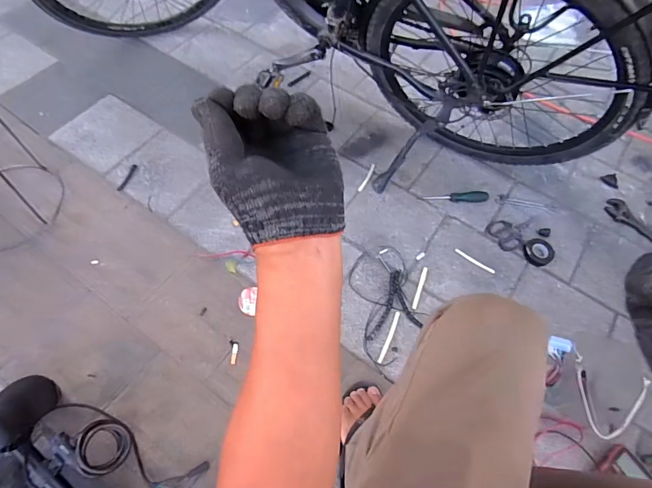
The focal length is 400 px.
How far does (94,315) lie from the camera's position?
963 millimetres

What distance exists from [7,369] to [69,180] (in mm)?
523

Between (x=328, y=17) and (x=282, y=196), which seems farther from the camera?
(x=328, y=17)

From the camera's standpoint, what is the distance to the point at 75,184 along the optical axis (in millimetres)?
1133

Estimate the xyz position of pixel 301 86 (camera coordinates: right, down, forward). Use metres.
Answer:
(-0.082, -0.535, 1.366)

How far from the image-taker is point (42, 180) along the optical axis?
3.681 feet

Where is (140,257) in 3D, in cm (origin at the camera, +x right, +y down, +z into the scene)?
(-47.2, 3.6, 101.9)

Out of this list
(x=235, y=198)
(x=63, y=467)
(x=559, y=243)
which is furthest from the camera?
(x=559, y=243)

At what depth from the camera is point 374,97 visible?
54.00 inches

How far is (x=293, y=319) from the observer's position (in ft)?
1.035

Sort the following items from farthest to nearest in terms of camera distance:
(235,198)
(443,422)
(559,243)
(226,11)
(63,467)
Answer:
1. (226,11)
2. (559,243)
3. (63,467)
4. (443,422)
5. (235,198)

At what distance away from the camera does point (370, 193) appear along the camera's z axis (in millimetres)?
1170

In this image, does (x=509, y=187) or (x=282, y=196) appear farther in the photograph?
(x=509, y=187)

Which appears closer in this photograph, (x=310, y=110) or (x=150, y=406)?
(x=310, y=110)

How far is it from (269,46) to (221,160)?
132.5cm

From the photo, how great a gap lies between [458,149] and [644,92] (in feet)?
1.635

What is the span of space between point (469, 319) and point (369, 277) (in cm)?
56.3

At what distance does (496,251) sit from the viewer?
1.094 m

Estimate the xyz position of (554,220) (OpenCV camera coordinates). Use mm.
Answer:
(643, -66, 1127)

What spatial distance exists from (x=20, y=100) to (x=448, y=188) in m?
1.351

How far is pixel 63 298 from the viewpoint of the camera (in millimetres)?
970

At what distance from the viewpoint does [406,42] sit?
1.004 metres

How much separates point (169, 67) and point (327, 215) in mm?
1310
